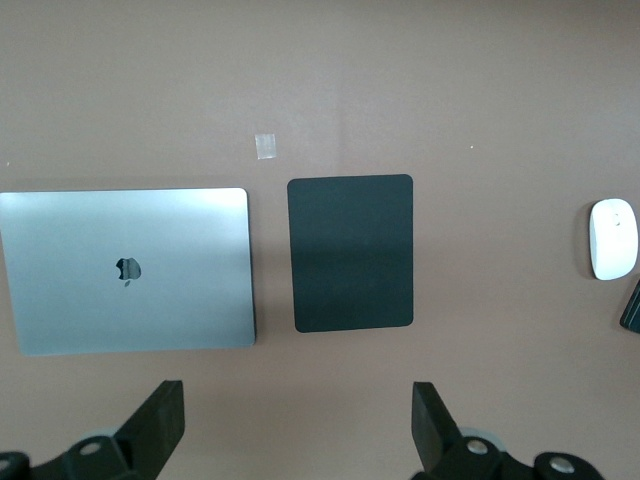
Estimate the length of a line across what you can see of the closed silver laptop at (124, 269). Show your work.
Real size ≈ 30.6 cm
Edges: (7, 274), (250, 265)
Size in pixels = sqrt((250 - 7)^2 + (274 - 265)^2) = 243 px
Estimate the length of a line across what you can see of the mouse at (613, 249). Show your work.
Real size ≈ 11.4 cm
Edges: (613, 198), (613, 279)
Size in pixels = 279 - 198 = 81 px
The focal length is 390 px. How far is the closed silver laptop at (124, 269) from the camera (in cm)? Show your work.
Distance = focal length * real size / size in pixels = 390 * 30.6 / 243 = 49.1 cm
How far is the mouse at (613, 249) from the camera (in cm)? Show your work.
Distance = focal length * real size / size in pixels = 390 * 11.4 / 81 = 54.9 cm
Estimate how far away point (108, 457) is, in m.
0.102
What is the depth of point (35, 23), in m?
0.446
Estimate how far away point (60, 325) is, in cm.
49.8
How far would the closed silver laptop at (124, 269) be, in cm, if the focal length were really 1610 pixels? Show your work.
Distance = focal length * real size / size in pixels = 1610 * 30.6 / 243 = 202.7 cm
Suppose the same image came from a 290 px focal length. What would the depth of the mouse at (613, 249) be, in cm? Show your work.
Distance = focal length * real size / size in pixels = 290 * 11.4 / 81 = 40.8 cm
